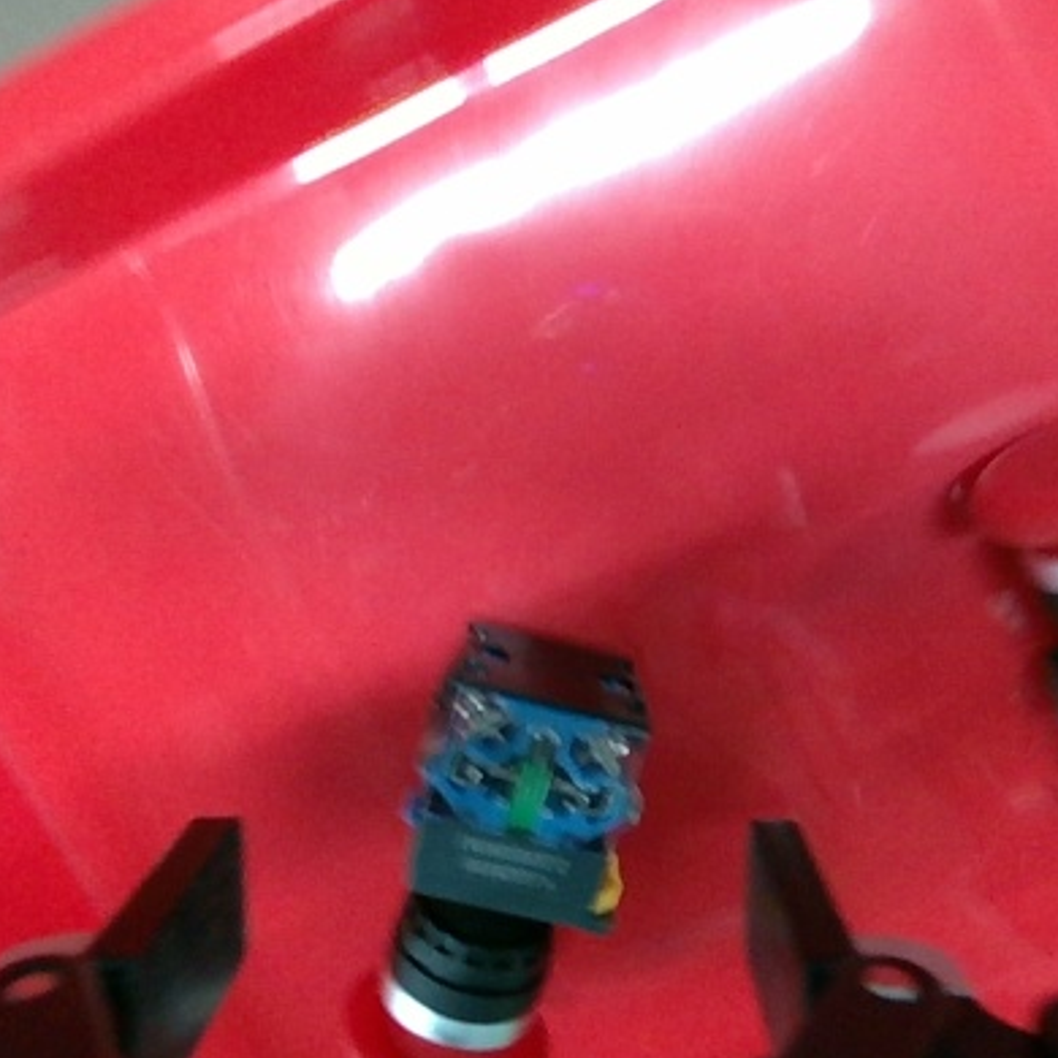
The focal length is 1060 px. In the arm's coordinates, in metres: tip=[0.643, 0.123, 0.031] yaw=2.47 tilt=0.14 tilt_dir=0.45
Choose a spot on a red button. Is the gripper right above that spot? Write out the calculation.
Red button: pixel (516, 842)
Spot straight below the gripper: (495, 859)
Gap right in the picture ≈ 0.003 m
Gap up in the picture ≈ 0.004 m
Picture right, in the arm's axes = (cos(yaw), sin(yaw)) = (cos(2.47), sin(2.47)) = (-0.783, 0.622)
Picture up, in the arm's axes = (-sin(yaw), cos(yaw)) = (-0.622, -0.783)
Move = gap right · picture right + gap up · picture up = 0.003 · (-0.783, 0.622) + 0.004 · (-0.622, -0.783) = (-0.005, -0.001) m
New position = tip + move = (0.643, 0.123) + (-0.005, -0.001) = (0.638, 0.122) m
Distance to move = √((-0.005)² + (-0.001)²) = 0.005 m
Lined up (within 0.02 m)? 0.005 < 0.02, so yes
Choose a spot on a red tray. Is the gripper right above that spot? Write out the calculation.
Red tray: pixel (9, 343)
Spot straight below the gripper: (495, 859)
Gap right in the picture ≈ -0.090 m
Gap up in the picture ≈ 0.079 m
Picture right, in the arm's axes = (cos(yaw), sin(yaw)) = (cos(2.47), sin(2.47)) = (-0.783, 0.622)
Picture up, in the arm's axes = (-sin(yaw), cos(yaw)) = (-0.622, -0.783)
Move = gap right · picture right + gap up · picture up = -0.090 · (-0.783, 0.622) + 0.079 · (-0.622, -0.783) = (0.021, -0.118) m
New position = tip + move = (0.643, 0.123) + (0.021, -0.118) = (0.664, 0.005) m
Distance to move = √(0.021² + (-0.118)²) = 0.120 m
Lined up (within 0.02 m)? 0.120 ≥ 0.02, so no
